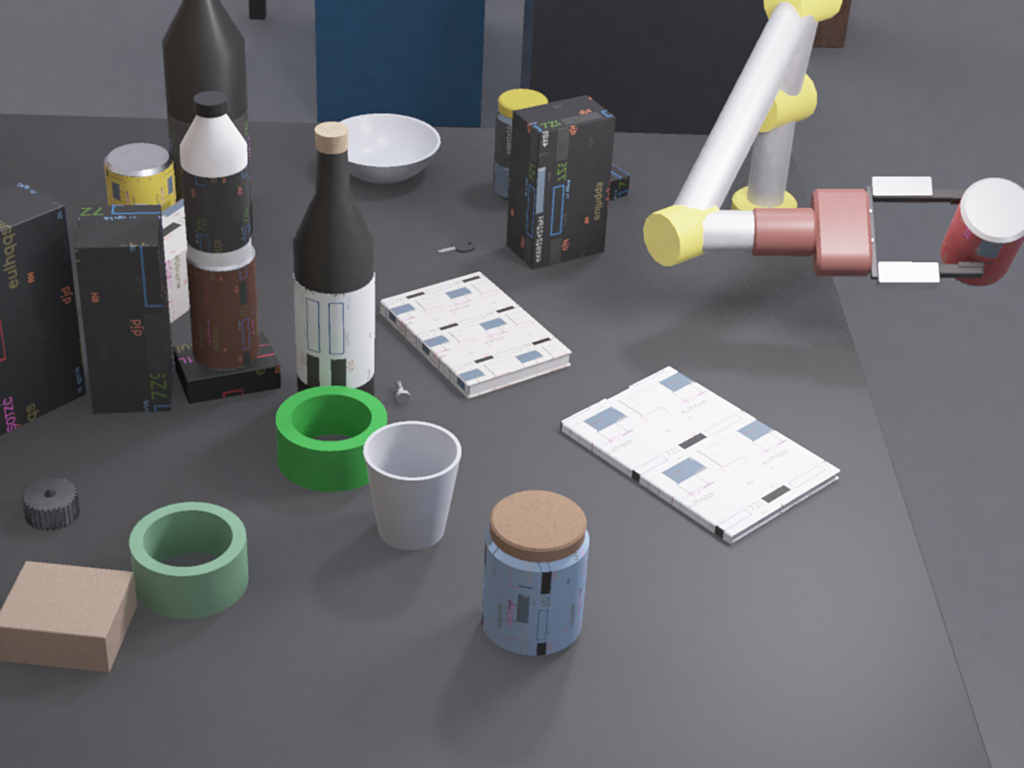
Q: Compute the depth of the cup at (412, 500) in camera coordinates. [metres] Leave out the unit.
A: 1.53
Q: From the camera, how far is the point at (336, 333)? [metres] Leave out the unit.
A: 1.67
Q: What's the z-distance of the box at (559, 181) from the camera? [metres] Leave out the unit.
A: 1.94
